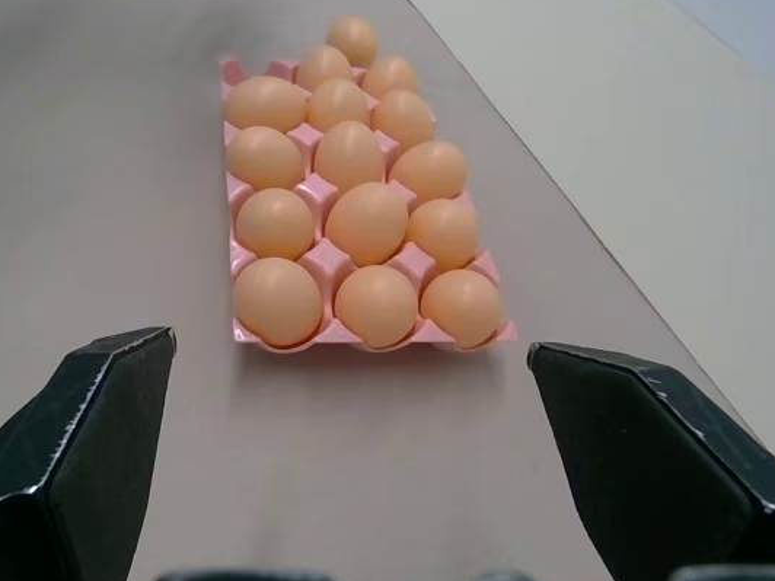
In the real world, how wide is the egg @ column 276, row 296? ~0.043 m
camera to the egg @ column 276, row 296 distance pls ~0.253 m
